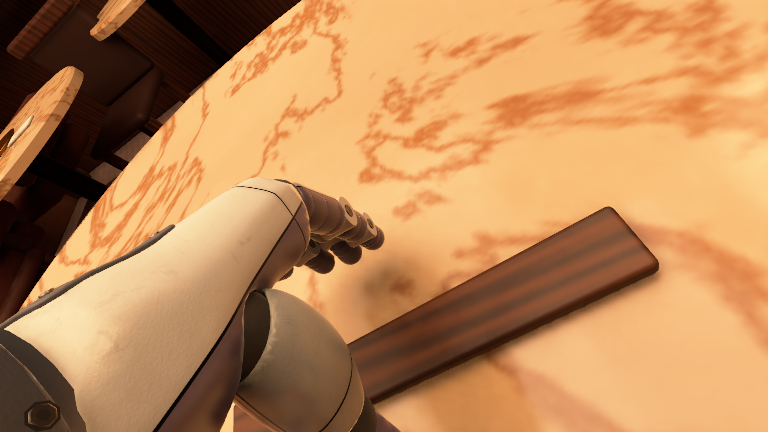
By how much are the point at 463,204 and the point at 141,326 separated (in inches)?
7.32

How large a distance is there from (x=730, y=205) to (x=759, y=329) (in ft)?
0.164

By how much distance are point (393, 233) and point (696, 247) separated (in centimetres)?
15.0

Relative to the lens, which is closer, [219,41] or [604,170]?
[604,170]

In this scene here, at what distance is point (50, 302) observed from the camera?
0.071 m

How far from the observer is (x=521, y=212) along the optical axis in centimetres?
20.8

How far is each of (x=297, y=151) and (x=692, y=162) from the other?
0.929ft

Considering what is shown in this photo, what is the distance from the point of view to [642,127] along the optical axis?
0.194 metres

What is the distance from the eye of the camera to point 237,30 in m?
2.730

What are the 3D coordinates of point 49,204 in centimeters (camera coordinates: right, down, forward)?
(-175.7, -6.0, 206.2)

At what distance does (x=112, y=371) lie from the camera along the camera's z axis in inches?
2.49

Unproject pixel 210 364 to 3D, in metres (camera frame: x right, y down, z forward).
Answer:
(-0.033, 0.028, 0.075)

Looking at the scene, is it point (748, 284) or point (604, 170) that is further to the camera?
point (604, 170)

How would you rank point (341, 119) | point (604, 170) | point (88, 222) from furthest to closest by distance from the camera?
point (88, 222) → point (341, 119) → point (604, 170)

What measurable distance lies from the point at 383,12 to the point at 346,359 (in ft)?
1.215

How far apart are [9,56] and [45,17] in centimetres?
123.2

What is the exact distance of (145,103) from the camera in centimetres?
196.4

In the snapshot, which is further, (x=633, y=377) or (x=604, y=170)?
(x=604, y=170)

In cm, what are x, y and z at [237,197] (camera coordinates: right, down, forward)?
(-4.4, -0.6, 11.9)

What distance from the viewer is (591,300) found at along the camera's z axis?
166 mm

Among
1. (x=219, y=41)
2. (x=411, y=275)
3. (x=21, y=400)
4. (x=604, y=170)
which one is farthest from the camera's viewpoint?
(x=219, y=41)

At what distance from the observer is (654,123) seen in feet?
0.629

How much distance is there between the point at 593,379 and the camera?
15.7 cm
